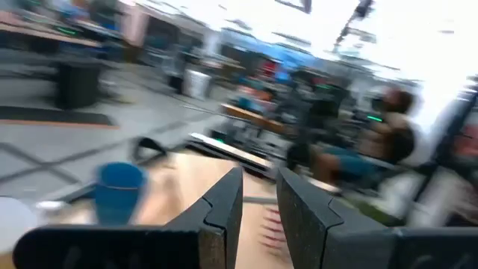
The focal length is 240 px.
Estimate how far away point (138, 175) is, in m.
0.426
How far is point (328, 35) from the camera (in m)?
4.130
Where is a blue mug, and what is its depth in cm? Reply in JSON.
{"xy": [122, 178], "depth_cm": 42.6}
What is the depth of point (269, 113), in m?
1.912
